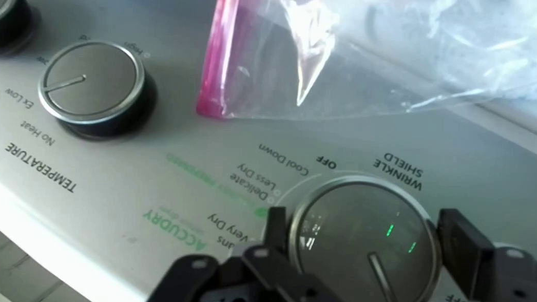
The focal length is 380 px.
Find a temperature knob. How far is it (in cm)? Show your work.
Location: (95, 89)
Edge pixels: (74, 131), (121, 46)
Span in pixels = √((121 − 74)² + (131 − 46)²) = 97 px
Actual span ≈ 4.9 cm
Depth = focal length × actual span / span in pixels = 380 × 4.9 / 97 = 19.2 cm
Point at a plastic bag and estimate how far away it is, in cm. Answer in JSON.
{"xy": [312, 58], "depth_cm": 18.7}
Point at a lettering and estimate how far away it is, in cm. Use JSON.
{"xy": [34, 163], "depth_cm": 18.5}
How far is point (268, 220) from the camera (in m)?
0.145
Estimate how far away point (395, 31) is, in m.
0.197
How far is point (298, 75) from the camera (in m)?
0.192
